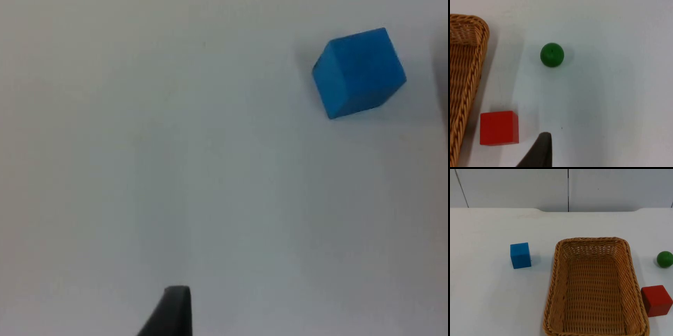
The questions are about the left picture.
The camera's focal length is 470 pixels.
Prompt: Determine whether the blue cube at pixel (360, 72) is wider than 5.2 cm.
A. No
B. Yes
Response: B

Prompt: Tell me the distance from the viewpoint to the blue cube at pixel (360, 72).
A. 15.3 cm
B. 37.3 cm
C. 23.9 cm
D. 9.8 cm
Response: B

